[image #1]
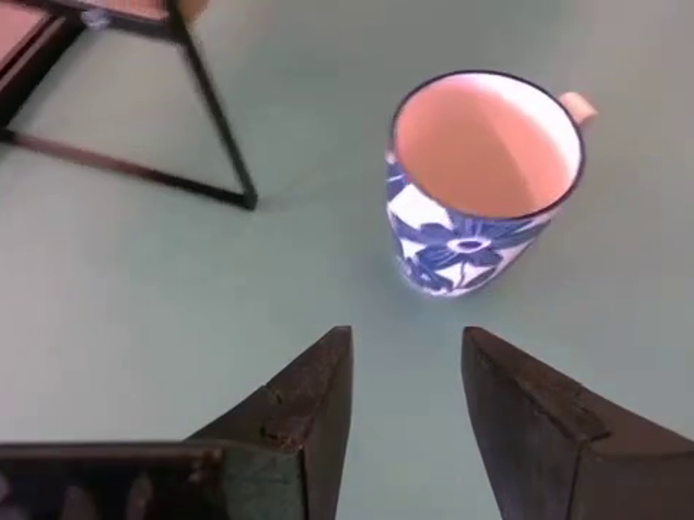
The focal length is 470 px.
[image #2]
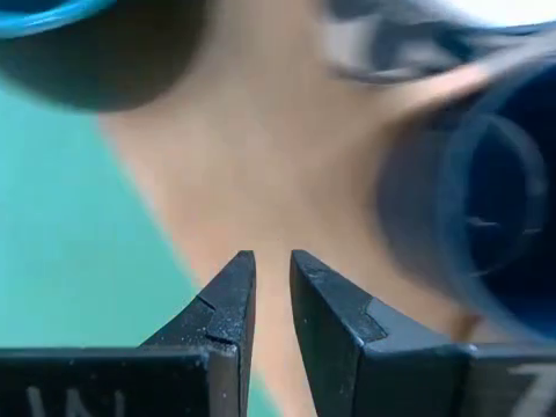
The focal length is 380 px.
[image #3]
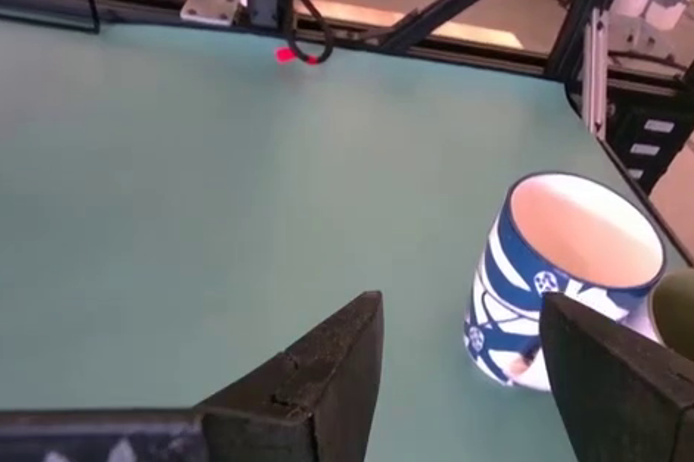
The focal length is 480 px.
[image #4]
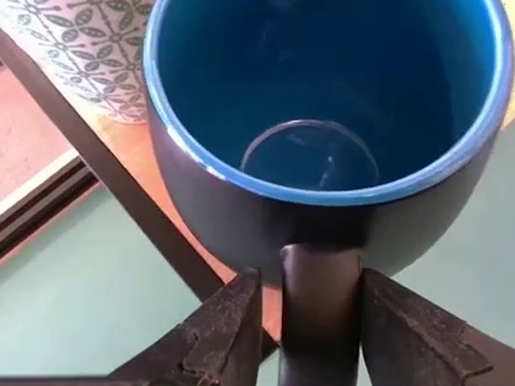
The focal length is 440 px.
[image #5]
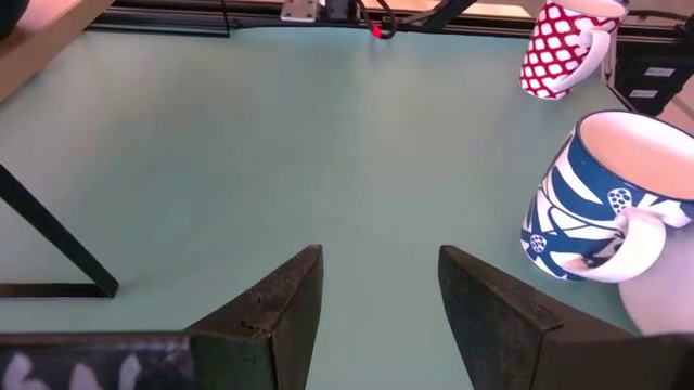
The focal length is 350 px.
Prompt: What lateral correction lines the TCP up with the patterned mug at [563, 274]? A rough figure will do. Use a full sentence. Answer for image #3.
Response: Measured sideways from the fingers, the position of the patterned mug at [563, 274] is 2 inches right.

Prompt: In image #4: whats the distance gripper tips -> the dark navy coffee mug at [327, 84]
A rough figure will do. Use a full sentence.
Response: Measured at the fingertips, my distance to the dark navy coffee mug at [327, 84] is 3 inches.

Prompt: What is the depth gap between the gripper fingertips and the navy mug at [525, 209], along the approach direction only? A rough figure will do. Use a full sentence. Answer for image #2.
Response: Projected onto the approach axis, the distance from the fingertips to the navy mug at [525, 209] comes to 4 inches.

